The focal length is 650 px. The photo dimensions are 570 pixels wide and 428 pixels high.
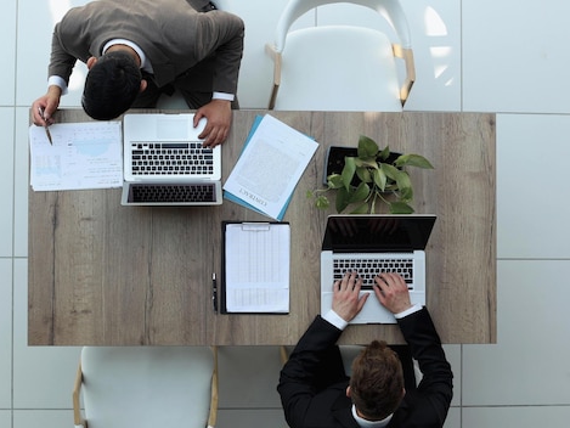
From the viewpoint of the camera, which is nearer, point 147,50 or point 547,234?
point 147,50

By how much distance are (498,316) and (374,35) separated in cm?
139

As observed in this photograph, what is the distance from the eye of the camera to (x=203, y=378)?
7.46 feet

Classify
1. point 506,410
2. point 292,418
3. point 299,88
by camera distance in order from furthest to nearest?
point 506,410 > point 299,88 > point 292,418

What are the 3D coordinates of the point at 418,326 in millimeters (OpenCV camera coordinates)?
(437, 368, 2137)

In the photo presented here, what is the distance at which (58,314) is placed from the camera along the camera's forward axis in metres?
2.12

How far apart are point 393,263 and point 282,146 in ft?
1.78

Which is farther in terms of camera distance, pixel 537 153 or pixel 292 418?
pixel 537 153

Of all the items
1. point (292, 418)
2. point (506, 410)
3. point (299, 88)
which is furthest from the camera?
point (506, 410)

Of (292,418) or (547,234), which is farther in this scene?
(547,234)

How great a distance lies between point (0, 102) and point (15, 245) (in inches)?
25.0

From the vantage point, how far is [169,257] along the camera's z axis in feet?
7.11

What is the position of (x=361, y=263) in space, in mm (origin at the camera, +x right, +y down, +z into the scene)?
(256, 165, 2184)

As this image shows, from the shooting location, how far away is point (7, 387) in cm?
285

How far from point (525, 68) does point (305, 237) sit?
152 centimetres

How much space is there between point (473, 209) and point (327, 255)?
53 centimetres

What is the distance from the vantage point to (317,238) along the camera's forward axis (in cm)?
220

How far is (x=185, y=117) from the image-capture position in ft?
7.15

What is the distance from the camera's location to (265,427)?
2878 millimetres

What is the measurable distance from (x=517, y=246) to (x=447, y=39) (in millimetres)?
999

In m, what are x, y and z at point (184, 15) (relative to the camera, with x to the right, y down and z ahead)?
(-0.33, -0.65, 2.12)

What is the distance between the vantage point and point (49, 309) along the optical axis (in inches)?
83.5

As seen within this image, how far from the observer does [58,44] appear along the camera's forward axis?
2.28 m
